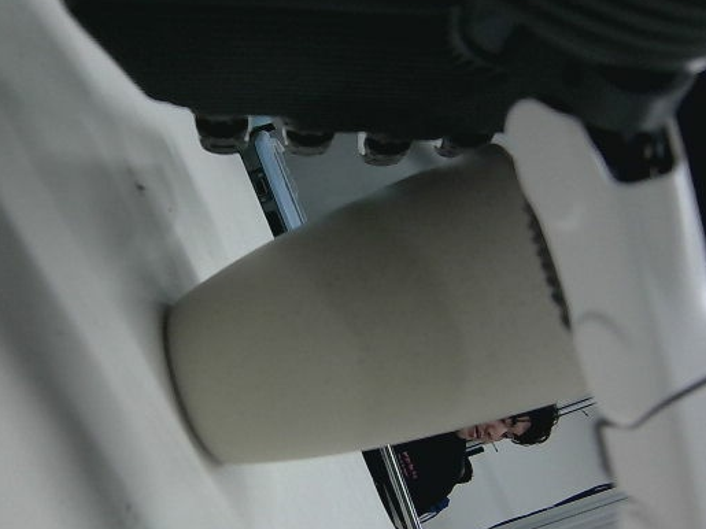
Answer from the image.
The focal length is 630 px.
1. What depth does the camera see pixel (296, 259) at?
A) 0.353 meters
B) 0.165 meters
C) 0.077 meters
B) 0.165 meters
2. Could you estimate how far pixel (392, 362) is from the camera?
A) 0.090 meters
B) 0.154 meters
B) 0.154 meters
3. Say how far pixel (125, 367) is from pixel (145, 43).
A) 0.086 meters
B) 0.189 meters
C) 0.127 meters
A) 0.086 meters
